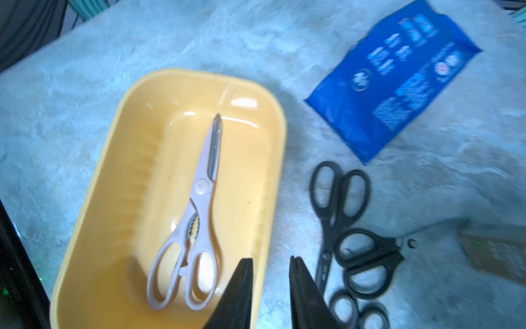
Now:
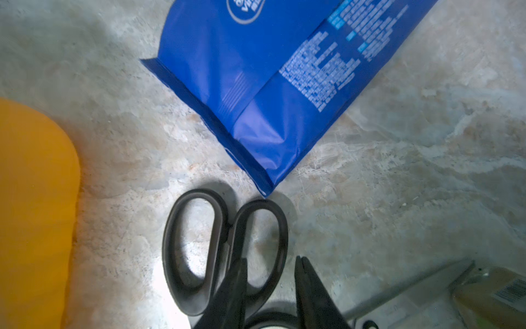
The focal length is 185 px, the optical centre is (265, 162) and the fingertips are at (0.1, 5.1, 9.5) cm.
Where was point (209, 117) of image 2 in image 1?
[336, 128]
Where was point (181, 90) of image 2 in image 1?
[318, 115]
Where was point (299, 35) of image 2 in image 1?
[381, 98]
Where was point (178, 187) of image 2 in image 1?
[313, 161]
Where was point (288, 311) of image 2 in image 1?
[367, 228]
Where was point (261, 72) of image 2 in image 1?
[364, 111]
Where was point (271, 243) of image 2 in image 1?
[358, 194]
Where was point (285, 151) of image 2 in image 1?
[372, 147]
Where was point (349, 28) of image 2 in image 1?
[406, 96]
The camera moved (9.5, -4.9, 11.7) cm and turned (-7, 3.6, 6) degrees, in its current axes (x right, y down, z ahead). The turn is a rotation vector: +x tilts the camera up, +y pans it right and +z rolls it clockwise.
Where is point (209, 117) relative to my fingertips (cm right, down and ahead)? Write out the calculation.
Same point in image 1: (336, 128)
Lens distortion: small
Without the rotation = (336, 128) rotated by (7, -3.6, -6) degrees = (320, 98)
Disparity in x = 320 - 209 = 111 px
Pixels from centre = 320 - 265 = 55 px
Depth = (focal length × move right - pixels from centre × move ahead) / disparity = (185 × 9.5 - 55 × 11.7) / 111 = (1757.5 - 643.5) / 111 = 1114 / 111 = 10.0 cm
Right of the camera ≈ -3.1 cm
Down from the camera ≈ -2.3 cm
Offset = (right, down, depth) - fingertips = (-3.1, -2.3, 10.0) - (0.1, 5.1, 9.5) = (-3.2, -7.4, 0.5) cm
Between the fingers? no
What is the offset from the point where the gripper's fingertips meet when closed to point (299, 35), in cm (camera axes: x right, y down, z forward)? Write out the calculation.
Same point in image 1: (381, 98)
Lens distortion: small
Without the rotation = (381, 98) rotated by (7, -3.6, -6) degrees = (363, 63)
Disparity in x = 363 - 299 = 64 px
Pixels from centre = 363 - 265 = 98 px
Depth = (focal length × move right - pixels from centre × move ahead) / disparity = (185 × 9.5 - 98 × 11.7) / 64 = (1757.5 - 1146.6) / 64 = 610.9 / 64 = 9.5 cm
Right of the camera ≈ 1.8 cm
Down from the camera ≈ -6.1 cm
Offset = (right, down, depth) - fingertips = (1.8, -6.1, 9.5) - (0.1, 5.1, 9.5) = (1.7, -11.2, 0.0) cm
Between the fingers? no
